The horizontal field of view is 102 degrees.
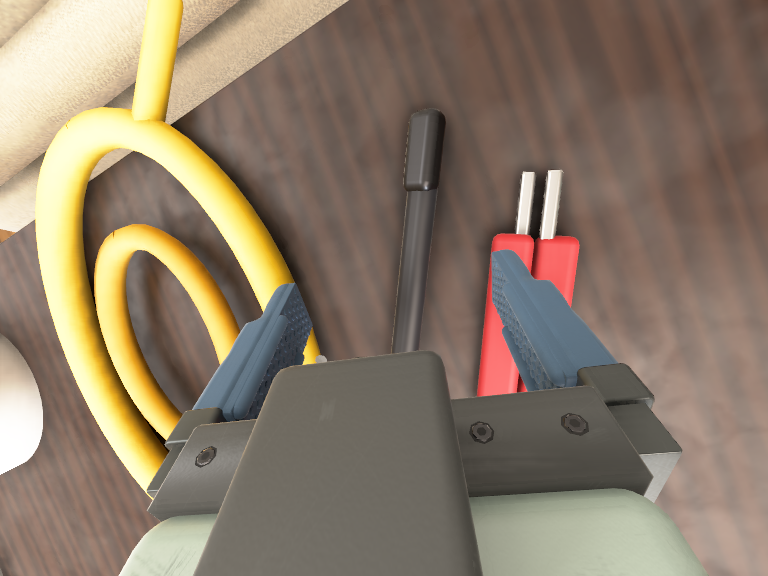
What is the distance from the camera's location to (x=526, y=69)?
0.561 feet

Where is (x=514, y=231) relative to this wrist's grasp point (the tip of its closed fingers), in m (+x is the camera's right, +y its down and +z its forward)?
(0.070, -0.034, 0.023)

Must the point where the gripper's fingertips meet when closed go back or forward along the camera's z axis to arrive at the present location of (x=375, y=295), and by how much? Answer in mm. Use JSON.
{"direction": "forward", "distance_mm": 48}

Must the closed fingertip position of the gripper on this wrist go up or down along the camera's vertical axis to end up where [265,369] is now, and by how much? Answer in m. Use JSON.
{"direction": "down", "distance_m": 0.027}

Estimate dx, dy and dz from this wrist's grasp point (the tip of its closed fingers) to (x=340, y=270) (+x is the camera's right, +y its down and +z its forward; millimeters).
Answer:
(-34, -13, 51)

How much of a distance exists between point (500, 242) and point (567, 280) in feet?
0.132

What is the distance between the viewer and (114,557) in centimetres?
29.6

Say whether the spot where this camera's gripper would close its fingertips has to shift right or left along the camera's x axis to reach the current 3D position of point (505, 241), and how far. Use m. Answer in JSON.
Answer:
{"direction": "right", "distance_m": 0.062}

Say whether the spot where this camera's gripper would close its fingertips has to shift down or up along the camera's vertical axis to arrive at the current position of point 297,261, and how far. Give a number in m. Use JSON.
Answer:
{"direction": "up", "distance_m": 0.020}

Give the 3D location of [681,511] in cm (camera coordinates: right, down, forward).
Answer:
(17.3, 13.0, 18.2)

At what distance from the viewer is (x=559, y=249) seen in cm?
16.8

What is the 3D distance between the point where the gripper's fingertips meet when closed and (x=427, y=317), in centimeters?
5.1

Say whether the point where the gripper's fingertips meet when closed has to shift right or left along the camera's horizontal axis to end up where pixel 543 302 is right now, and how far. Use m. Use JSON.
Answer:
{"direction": "right", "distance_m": 0.049}

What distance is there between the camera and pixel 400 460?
0.040 metres

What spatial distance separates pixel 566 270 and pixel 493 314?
1.74 inches

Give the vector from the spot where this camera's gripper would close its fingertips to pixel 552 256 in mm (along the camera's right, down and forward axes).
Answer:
(86, -19, 11)

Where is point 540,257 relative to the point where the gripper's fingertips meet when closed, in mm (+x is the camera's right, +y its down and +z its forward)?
(81, -18, 14)

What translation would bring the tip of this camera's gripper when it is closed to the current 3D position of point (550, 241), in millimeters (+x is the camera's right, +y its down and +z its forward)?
(85, -27, 11)

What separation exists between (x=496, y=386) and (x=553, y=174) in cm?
12.2

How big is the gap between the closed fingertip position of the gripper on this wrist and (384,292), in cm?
4.7
